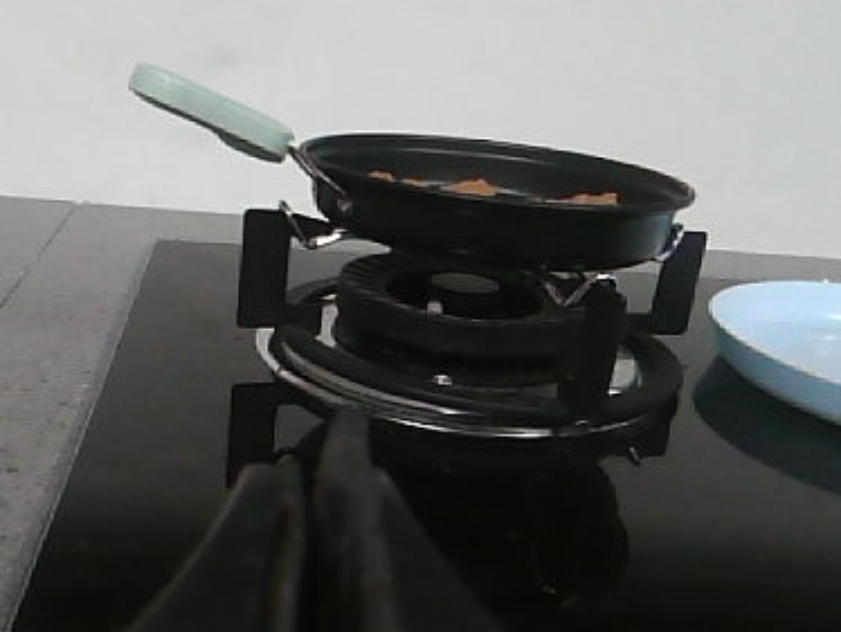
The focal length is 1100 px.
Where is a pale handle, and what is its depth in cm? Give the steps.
Pixel: (212, 109)
Opposite edges: (134, 74), (289, 152)
Size in pixels = sqrt((289 - 134)^2 + (152 - 74)^2) = 174 px
True size: about 6.3 cm
Distance from the camera = focal length * true size / size in pixels = 1100 * 6.3 / 174 = 39.8 cm
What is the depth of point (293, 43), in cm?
71.6
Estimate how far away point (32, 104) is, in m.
0.72
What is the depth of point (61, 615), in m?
0.28
